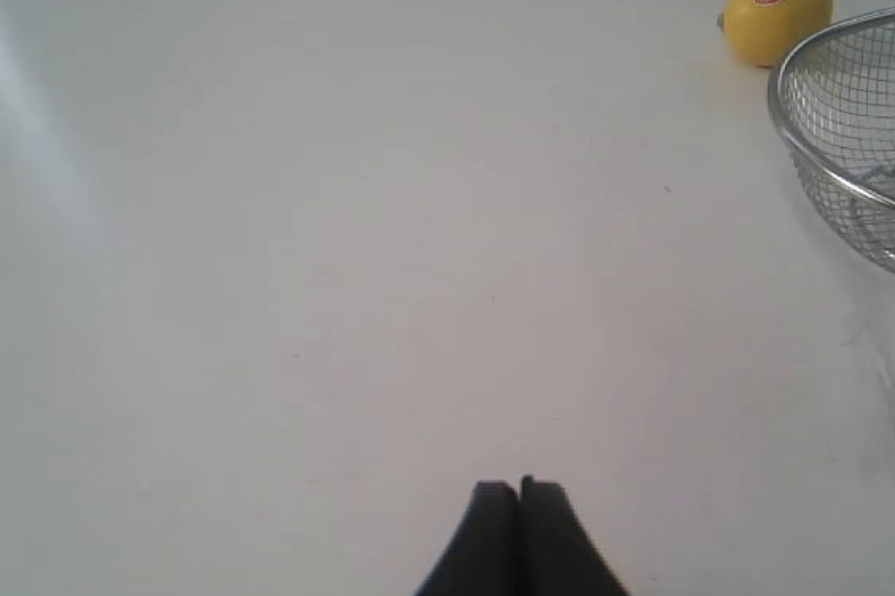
side shift to align with the basket at (894, 105): Right by 191 mm
end effector line-up move for the lemon at (766, 18): Right by 148 mm, up by 80 mm
Fingers up or down in cam image for the basket at (894, 105): Up
